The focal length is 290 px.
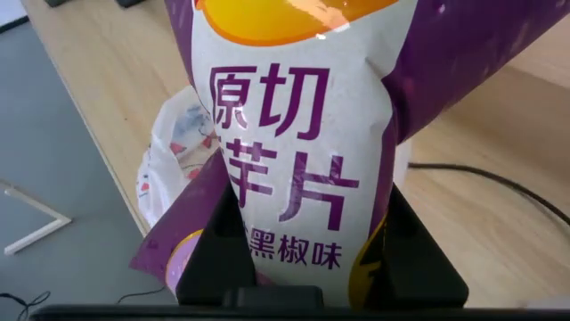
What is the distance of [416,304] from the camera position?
2.60 inches

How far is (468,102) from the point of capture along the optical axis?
391 mm

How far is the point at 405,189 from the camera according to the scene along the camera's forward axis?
32.4cm

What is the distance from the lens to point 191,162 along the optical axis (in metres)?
0.35

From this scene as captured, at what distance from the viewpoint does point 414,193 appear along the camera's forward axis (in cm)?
31.9

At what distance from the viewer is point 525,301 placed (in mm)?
250

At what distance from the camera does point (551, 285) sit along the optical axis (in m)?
0.26

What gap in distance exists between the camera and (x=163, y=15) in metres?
0.64

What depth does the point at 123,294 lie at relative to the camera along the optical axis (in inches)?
43.16
